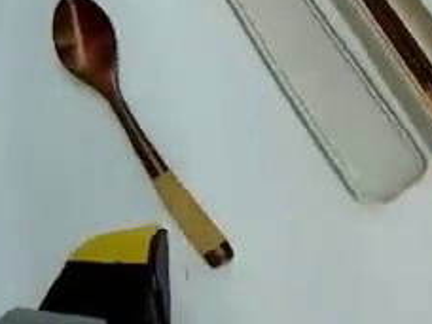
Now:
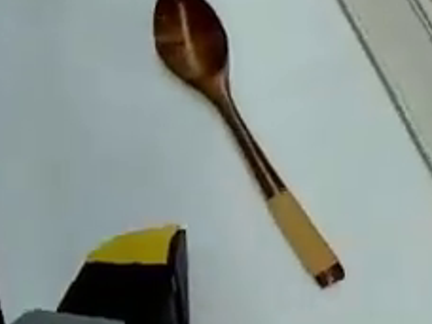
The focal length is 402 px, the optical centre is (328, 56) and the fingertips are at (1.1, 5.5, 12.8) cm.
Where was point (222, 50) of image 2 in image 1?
[112, 48]
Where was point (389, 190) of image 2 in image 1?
[277, 169]
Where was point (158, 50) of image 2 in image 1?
[57, 52]
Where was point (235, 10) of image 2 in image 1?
[128, 14]
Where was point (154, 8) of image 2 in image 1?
[53, 15]
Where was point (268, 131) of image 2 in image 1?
[153, 120]
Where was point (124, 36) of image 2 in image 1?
[30, 45]
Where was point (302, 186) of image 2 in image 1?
[186, 168]
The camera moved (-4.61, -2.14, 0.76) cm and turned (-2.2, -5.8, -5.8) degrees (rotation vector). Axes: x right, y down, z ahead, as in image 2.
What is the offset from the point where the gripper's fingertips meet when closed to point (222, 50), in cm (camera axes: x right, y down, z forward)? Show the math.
Same point in image 1: (112, 48)
Lens distortion: too large to triangulate
Estimated depth ≈ 21.7 cm
Right of the camera ≈ -5.9 cm
Down from the camera ≈ -0.4 cm
Offset = (right, down, depth) - fingertips = (-5.9, -0.4, 21.7) - (1.1, 5.5, 12.8) = (-7.0, -5.9, 8.9) cm
Between the fingers? no
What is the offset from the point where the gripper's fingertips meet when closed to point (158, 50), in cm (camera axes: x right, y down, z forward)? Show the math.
Same point in image 1: (57, 52)
Lens distortion: too large to triangulate
Estimated depth ≈ 21.1 cm
Right of the camera ≈ -9.5 cm
Down from the camera ≈ -0.4 cm
Offset = (right, down, depth) - fingertips = (-9.5, -0.4, 21.1) - (1.1, 5.5, 12.8) = (-10.6, -5.9, 8.3) cm
Between the fingers? no
